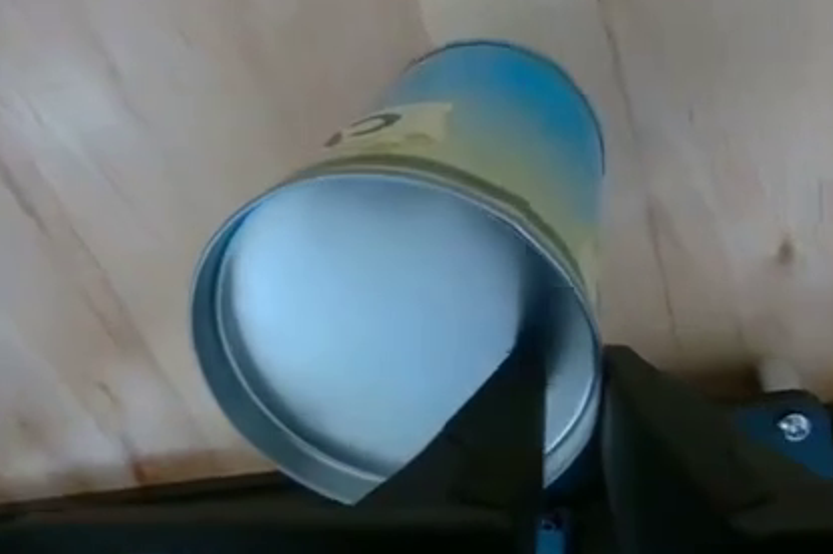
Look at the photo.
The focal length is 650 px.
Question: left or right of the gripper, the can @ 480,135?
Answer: Left, that's it.

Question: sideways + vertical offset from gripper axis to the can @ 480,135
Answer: Go 1.5 cm to the left and 3.7 cm up.

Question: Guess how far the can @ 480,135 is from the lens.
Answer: Close to 10.6 cm.

